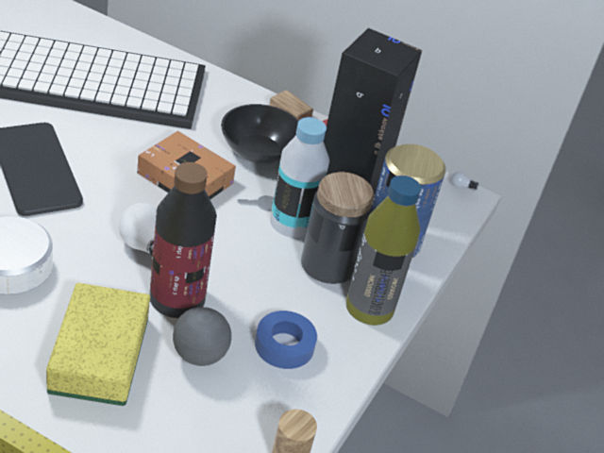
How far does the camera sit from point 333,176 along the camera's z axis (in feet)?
3.45

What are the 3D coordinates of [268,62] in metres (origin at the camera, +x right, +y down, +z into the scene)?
(-0.059, -0.289, 1.793)

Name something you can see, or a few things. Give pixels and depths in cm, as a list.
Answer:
- ball (202, 336): 94.9 cm
- bottle (299, 178): 108.6 cm

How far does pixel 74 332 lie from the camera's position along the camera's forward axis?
0.95 m

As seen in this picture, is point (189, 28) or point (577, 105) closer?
point (577, 105)

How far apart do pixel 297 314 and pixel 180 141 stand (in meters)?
0.28

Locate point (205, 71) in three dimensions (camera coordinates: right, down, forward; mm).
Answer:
(-129, -208, 1357)

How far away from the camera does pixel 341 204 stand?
3.352 feet

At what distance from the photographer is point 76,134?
1217mm

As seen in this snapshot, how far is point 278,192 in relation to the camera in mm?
1116

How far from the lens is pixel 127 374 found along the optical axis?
921mm

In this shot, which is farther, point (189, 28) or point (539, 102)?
point (189, 28)

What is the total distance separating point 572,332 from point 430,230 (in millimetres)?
1229

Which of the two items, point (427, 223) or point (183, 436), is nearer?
point (183, 436)

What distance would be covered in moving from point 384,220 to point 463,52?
69.0 cm

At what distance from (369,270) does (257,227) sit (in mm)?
180

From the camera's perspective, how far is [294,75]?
177.9 cm

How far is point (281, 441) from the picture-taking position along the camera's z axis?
34.87 inches
